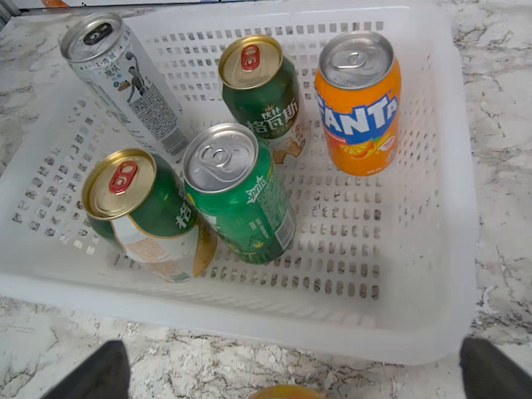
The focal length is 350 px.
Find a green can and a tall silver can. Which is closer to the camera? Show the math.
Green can: pixel (233, 184), depth: about 22.0 cm
Tall silver can: pixel (104, 54), depth: about 26.5 cm
Comparison: 22.0 < 26.5
Closer: green can
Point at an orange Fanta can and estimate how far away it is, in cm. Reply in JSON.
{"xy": [358, 80], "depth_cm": 24.2}
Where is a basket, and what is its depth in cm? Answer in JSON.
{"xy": [368, 290], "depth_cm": 27.9}
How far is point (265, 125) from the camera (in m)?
0.290
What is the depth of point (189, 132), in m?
0.374
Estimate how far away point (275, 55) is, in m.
0.270
